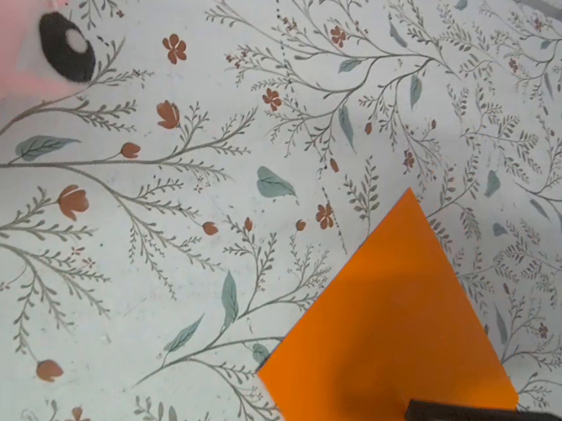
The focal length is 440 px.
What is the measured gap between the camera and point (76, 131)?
0.672 ft

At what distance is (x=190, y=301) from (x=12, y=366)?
0.308 ft

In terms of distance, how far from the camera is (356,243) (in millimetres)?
330

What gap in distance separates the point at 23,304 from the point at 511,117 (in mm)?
490

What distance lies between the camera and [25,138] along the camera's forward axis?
0.615 ft

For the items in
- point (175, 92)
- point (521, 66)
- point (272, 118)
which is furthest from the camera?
point (521, 66)

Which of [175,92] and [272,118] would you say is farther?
[272,118]

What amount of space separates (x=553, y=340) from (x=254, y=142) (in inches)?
14.49

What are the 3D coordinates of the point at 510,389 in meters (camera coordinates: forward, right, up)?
(0.428, 0.182, -0.140)

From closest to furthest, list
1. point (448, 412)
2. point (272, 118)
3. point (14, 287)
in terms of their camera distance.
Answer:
point (14, 287) < point (272, 118) < point (448, 412)

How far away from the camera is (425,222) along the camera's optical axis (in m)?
0.39

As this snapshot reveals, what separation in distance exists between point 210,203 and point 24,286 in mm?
110

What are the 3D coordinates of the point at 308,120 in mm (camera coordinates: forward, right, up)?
(317, 15, 58)

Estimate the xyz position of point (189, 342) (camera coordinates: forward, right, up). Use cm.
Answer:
(23.1, -5.0, -6.6)

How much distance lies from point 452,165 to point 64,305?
0.35 m

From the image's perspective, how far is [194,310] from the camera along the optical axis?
235mm

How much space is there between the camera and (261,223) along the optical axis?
27.6 cm

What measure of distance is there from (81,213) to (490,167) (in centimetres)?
38.9

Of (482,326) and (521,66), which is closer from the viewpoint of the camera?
(482,326)

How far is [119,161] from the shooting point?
219mm

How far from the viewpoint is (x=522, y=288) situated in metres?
0.47

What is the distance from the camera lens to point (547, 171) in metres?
0.54

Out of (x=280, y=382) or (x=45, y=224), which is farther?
(x=280, y=382)
